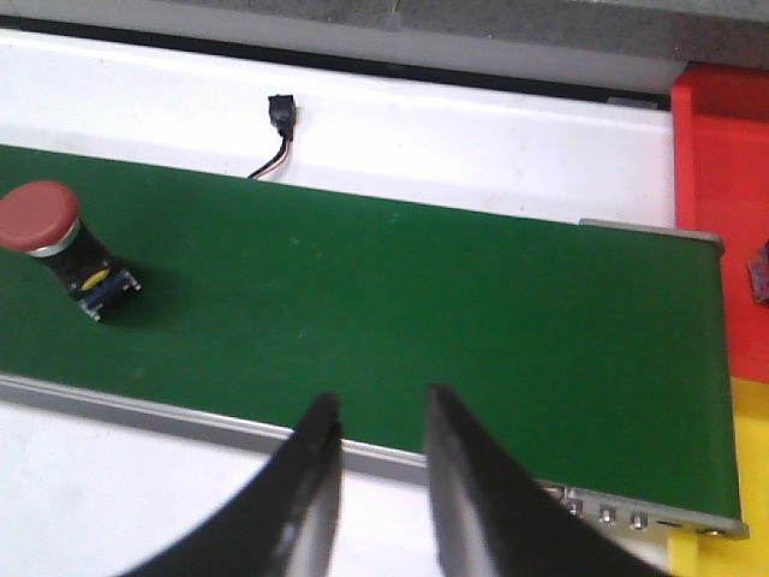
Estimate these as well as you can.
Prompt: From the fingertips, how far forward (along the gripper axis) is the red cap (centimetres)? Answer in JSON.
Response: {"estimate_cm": 16.1}

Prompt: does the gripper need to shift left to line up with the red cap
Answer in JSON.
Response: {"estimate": true}

